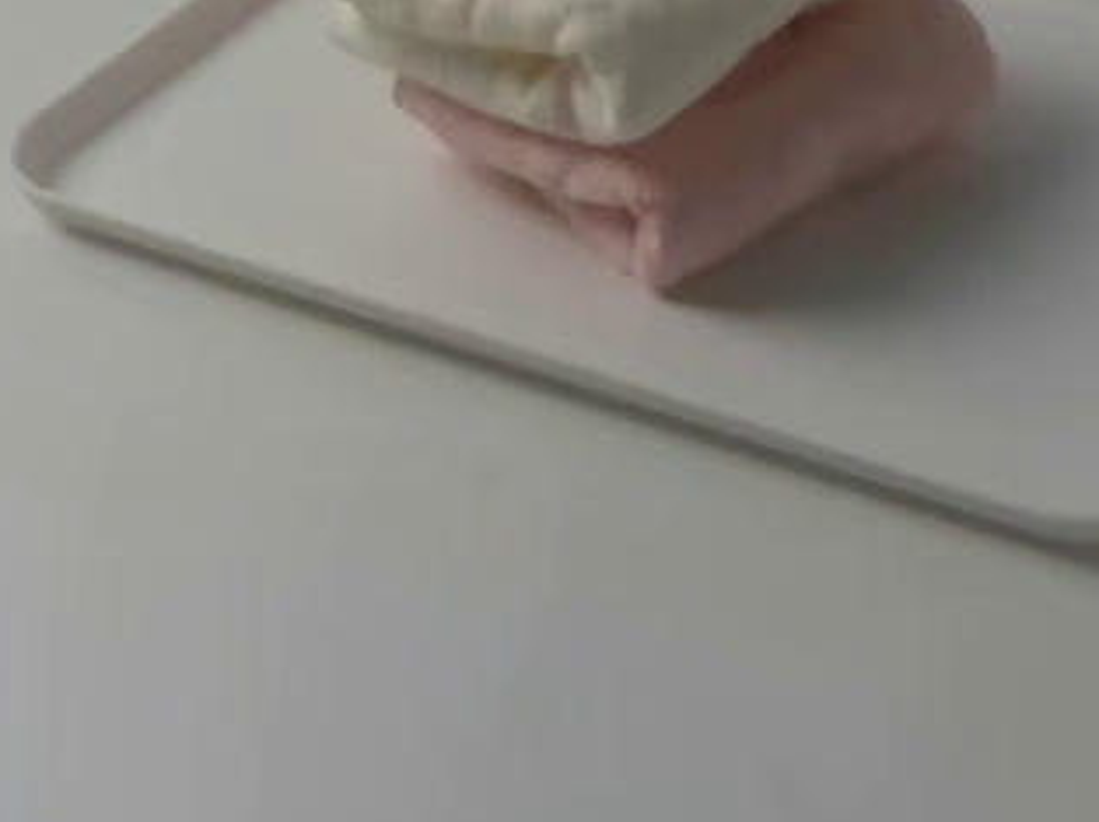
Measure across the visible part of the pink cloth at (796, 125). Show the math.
Actual span ≈ 14.7 cm
Edges: (526, 184), (991, 84)
Span in pixels = √((991 - 526)² + (184 - 84)²) = 476 px
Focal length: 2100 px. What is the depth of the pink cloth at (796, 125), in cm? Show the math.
Distance from the camera = focal length × actual span / span in pixels = 2100 × 14.7 / 476 = 64.9 cm
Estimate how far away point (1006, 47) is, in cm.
69.5
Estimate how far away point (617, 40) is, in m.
0.559
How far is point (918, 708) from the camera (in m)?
0.491
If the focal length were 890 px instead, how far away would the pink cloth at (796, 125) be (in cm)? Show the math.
Distance from the camera = focal length × actual span / span in pixels = 890 × 14.7 / 476 = 27.5 cm
